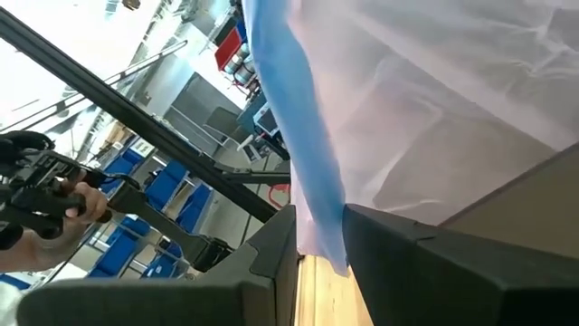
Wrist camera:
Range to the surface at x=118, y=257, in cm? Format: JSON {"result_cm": 322.3}
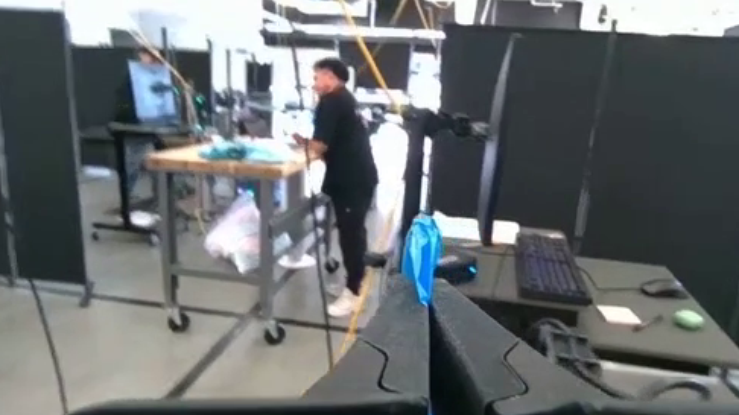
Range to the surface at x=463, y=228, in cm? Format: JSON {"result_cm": 152.3}
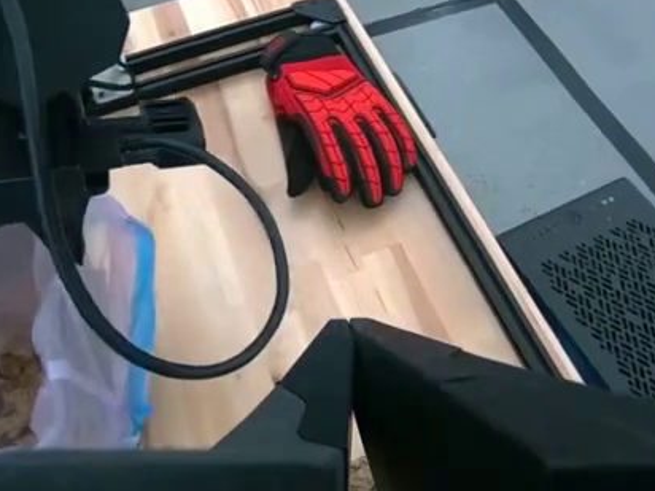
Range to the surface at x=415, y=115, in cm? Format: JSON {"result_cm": 64.3}
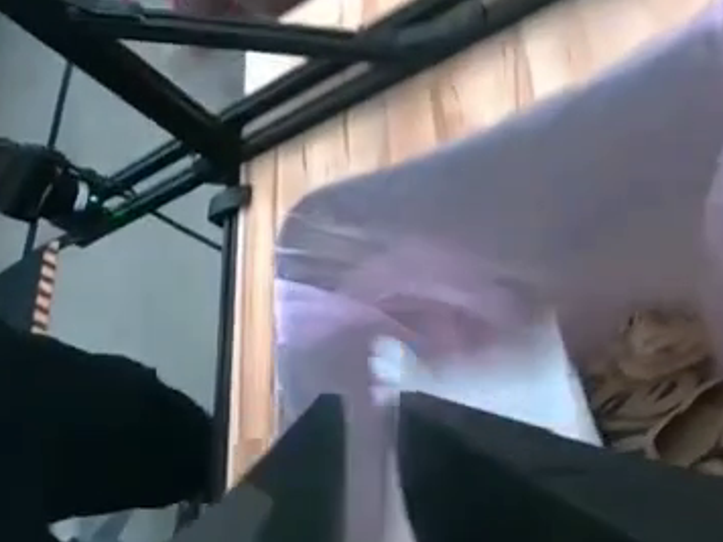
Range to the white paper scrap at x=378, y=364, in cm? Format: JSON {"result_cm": 30.2}
